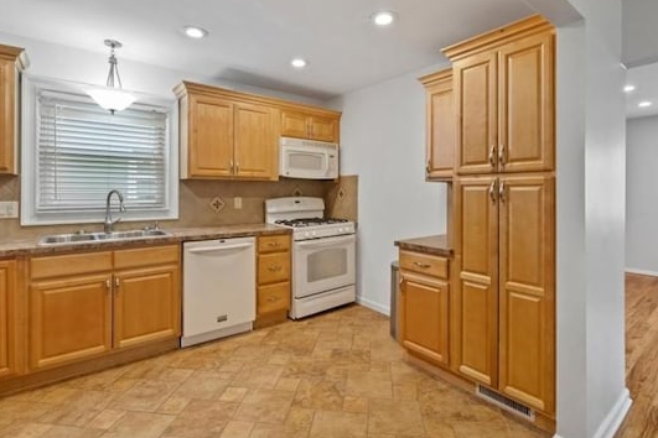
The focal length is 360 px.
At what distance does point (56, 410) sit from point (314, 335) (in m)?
1.81

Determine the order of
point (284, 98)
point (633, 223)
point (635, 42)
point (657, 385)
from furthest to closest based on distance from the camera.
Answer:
point (633, 223), point (284, 98), point (657, 385), point (635, 42)

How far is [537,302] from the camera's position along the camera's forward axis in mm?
1859

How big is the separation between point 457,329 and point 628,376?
1350 mm

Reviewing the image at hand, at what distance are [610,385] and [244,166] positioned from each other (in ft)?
10.6

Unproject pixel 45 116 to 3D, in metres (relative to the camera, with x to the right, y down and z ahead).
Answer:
(-2.23, -0.81, 2.89)

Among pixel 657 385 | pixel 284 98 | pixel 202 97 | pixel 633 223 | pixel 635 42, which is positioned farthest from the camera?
pixel 633 223

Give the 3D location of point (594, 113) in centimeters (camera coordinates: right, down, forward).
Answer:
(128, -51, 167)

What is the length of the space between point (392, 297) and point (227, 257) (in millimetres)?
1509

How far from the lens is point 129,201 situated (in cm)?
329

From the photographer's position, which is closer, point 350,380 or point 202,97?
point 350,380

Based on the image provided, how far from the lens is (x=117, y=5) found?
7.46 feet

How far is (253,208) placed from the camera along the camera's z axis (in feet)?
13.1

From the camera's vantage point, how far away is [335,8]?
2.25 m

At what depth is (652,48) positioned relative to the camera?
6.07ft

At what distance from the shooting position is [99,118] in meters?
3.13

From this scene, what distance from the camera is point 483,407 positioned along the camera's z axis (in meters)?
2.15

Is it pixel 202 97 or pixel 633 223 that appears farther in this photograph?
pixel 633 223

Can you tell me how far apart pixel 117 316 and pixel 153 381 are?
0.54 meters

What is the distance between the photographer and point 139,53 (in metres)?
3.06

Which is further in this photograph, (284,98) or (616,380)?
(284,98)

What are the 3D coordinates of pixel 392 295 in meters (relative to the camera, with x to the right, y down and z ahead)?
(0.58, 0.69, 3.27)

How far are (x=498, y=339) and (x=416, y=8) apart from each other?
208 cm
